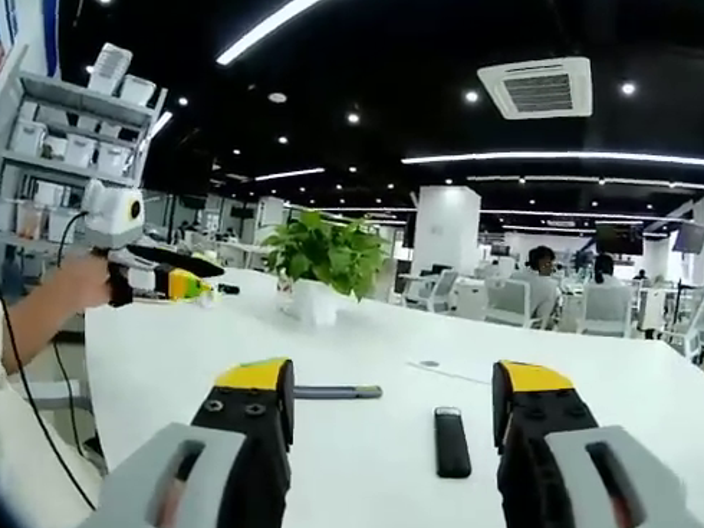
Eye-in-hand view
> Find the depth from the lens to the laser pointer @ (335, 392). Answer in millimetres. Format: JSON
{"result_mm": 401}
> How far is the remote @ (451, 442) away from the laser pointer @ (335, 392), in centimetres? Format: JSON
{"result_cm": 19.2}
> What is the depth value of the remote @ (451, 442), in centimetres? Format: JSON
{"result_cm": 28.5}
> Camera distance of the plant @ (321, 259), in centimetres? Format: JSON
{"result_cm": 81.0}
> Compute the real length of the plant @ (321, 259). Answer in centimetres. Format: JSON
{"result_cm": 36.9}
